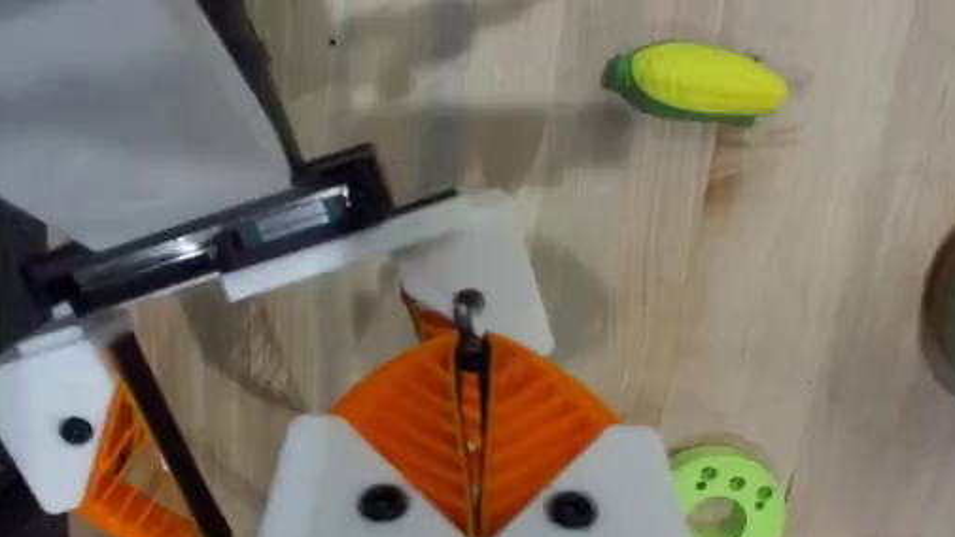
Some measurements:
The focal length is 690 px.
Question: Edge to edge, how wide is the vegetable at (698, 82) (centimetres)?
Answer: 3.5 centimetres

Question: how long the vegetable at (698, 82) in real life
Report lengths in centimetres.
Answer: 9.0 centimetres

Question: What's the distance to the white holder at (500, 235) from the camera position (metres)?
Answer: 0.206 metres

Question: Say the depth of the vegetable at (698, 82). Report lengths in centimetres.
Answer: 33.7 centimetres

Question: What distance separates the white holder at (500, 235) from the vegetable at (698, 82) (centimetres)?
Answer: 19.1 centimetres

